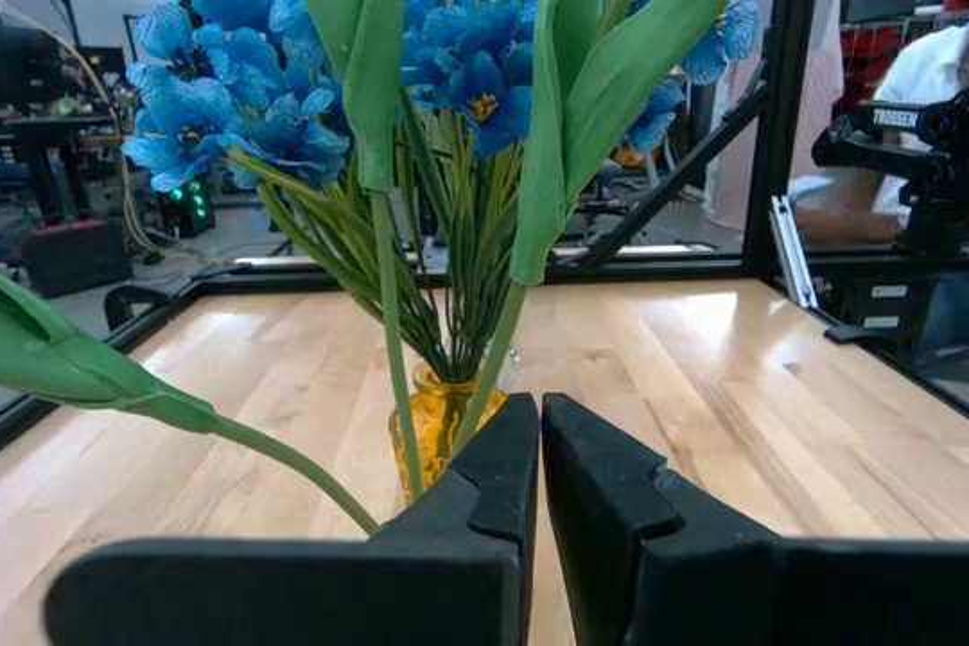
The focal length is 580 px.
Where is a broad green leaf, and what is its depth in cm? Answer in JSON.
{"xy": [634, 56], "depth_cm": 11.2}
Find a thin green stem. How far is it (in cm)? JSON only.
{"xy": [379, 200], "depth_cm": 17.4}
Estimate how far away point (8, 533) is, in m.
0.347
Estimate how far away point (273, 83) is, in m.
0.186
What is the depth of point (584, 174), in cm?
13.1
